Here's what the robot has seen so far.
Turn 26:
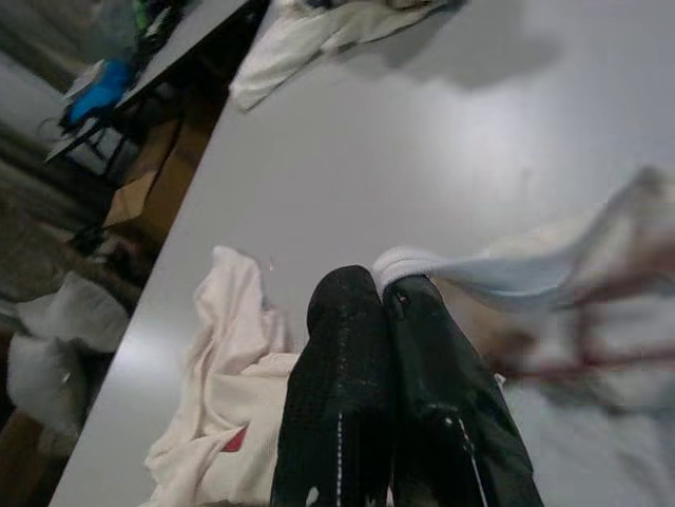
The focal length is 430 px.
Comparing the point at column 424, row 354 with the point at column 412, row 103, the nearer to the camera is the point at column 424, row 354.
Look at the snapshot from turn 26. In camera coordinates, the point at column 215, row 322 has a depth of 16.3 in.
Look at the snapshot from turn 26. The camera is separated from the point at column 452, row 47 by 15.6 in.
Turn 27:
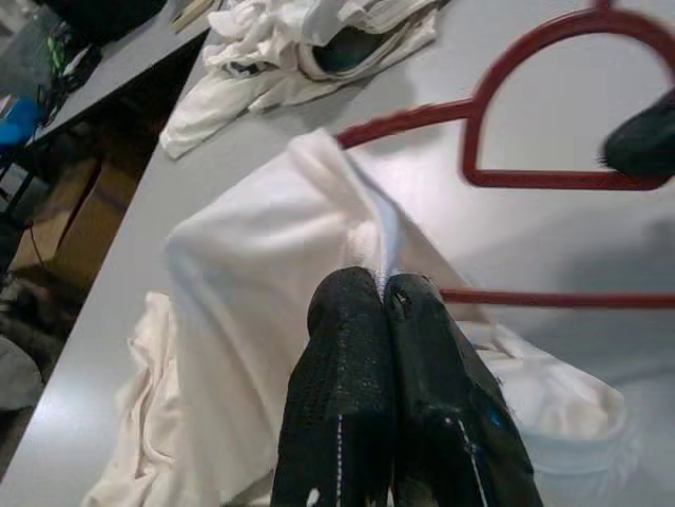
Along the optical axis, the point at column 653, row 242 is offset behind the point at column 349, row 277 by 6.7 in.
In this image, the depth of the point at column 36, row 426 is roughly 20.0 in.
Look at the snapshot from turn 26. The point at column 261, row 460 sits 10.8 in from the camera.
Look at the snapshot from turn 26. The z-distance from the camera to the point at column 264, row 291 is 16.1 in.
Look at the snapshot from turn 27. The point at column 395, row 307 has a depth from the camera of 3.1 in.
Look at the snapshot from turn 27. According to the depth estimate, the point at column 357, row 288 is 3.2 in from the camera.
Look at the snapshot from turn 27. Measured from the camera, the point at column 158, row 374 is 16.3 in away.
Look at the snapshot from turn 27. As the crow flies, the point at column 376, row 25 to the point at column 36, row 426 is 24.1 in.
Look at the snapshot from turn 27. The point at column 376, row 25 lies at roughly 18.9 in from the camera.
